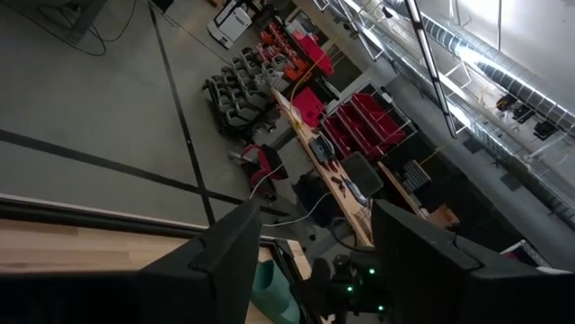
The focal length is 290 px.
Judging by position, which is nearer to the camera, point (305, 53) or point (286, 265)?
point (286, 265)

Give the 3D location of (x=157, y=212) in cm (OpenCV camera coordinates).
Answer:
(-85.0, 31.1, 186.9)

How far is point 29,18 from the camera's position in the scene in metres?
2.12

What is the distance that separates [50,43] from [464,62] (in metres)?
4.69

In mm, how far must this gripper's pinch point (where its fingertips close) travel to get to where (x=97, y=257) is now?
473

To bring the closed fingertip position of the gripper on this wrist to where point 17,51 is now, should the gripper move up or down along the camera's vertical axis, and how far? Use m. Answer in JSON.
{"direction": "up", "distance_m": 0.734}

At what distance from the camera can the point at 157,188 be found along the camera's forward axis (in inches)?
79.66

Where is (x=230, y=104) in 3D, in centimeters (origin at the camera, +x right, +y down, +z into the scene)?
(-72.0, -72.7, 354.7)

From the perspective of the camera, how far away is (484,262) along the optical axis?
0.200ft

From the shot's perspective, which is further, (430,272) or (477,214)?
(477,214)

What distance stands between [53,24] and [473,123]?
5.56 metres

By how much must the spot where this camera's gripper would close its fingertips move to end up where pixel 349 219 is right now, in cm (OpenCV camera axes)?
(42.4, 37.9, 201.7)

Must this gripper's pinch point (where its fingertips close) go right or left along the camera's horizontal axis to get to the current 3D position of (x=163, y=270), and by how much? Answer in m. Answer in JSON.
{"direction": "left", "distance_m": 0.035}

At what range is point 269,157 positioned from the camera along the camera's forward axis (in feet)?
10.59

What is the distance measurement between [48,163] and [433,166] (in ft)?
17.61

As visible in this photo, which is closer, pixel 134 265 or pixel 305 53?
pixel 134 265

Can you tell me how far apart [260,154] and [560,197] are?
3.97 m

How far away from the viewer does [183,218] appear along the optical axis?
2024 mm

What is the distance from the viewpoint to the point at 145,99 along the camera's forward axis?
2.64 m

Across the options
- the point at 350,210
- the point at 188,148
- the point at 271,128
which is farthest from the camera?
the point at 271,128

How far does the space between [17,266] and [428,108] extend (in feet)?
19.44

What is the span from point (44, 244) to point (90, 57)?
2.60 m

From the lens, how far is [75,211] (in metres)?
0.45

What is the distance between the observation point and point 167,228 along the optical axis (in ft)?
1.90

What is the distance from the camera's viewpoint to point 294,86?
3.25 meters

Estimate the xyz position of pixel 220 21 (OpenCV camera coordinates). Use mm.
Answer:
(-1383, -2871, 5802)

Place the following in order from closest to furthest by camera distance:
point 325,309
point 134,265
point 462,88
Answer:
point 134,265, point 325,309, point 462,88
